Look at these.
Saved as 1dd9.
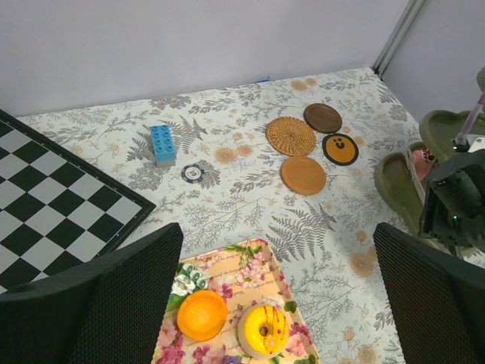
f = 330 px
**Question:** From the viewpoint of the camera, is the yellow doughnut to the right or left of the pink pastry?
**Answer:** Left

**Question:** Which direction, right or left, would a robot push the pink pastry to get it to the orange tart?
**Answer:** Left

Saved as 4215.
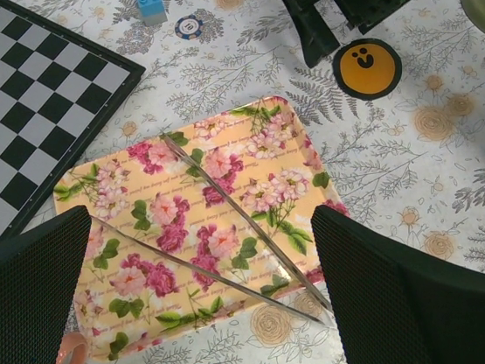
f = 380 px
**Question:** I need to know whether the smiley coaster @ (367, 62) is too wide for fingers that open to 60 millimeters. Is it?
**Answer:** Yep

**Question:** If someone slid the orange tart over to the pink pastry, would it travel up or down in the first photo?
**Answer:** Up

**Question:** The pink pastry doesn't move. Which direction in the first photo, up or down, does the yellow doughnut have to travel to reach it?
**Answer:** Up

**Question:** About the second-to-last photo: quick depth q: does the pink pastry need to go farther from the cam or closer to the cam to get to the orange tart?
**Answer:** Closer

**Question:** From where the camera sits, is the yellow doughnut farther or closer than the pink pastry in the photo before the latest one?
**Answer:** Closer

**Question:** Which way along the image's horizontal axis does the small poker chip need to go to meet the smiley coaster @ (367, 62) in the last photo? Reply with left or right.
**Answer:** Right

